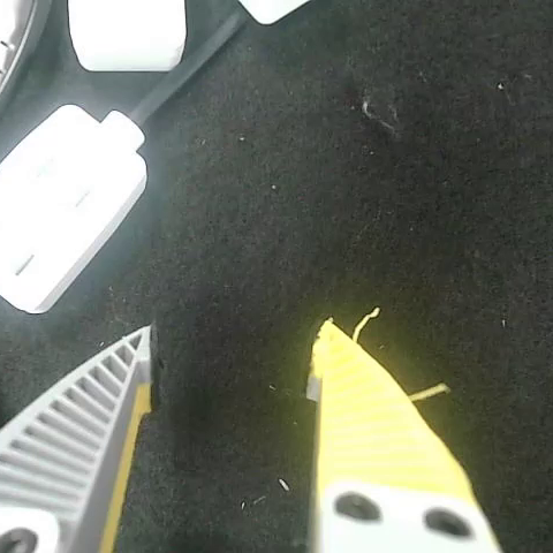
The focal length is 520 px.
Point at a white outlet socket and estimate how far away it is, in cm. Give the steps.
Position in the image: (45, 220)
Edge pixels: (5, 158), (103, 243)
Size in the image = sqrt((103 - 5)**2 + (243 - 158)**2) = 130 px
Real size ~ 3.2 cm
Distance from the camera = focal length * real size / size in the image = 520 * 3.2 / 130 = 12.8 cm
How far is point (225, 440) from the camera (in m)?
0.153
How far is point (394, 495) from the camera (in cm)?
7.6
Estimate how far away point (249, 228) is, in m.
0.161
